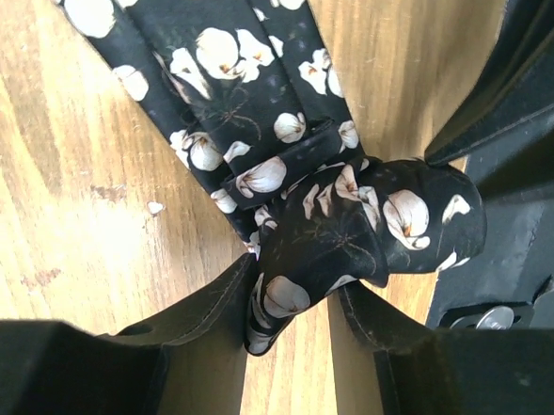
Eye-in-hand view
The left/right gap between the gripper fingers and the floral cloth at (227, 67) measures 0.7 inches left.
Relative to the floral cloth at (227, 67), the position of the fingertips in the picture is lower.
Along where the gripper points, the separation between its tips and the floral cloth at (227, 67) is 1.3 inches.
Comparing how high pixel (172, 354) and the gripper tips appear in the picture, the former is lower.
